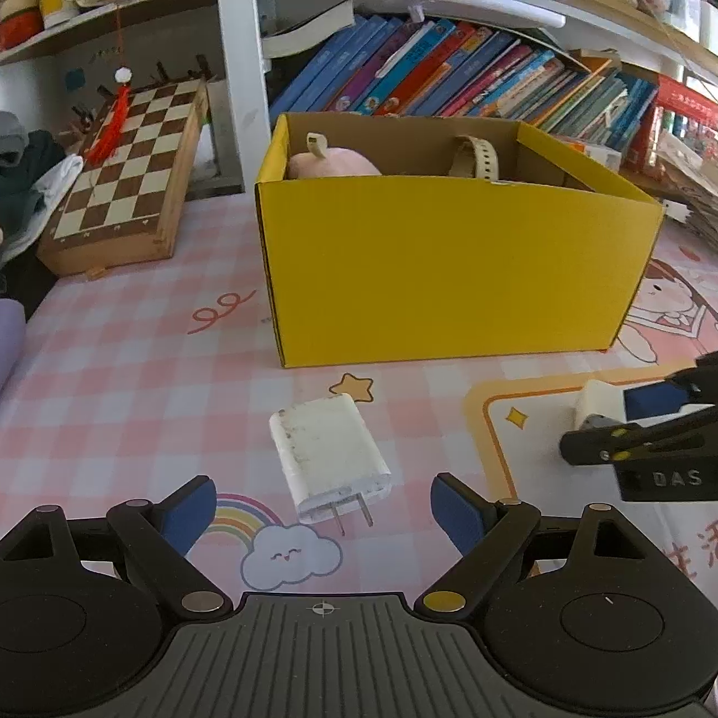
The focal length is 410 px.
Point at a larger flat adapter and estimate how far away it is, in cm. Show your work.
Location: (329, 450)
Opposite edges: (313, 400), (349, 512)
Size in the image = √((349 - 313)² + (512 - 400)²) = 118 px
Real size ≈ 5.5 cm
Depth = focal length × real size / size in the image = 410 × 5.5 / 118 = 19.1 cm
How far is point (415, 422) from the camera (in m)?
0.218
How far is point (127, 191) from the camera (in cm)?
33.8
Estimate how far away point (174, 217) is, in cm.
36.0
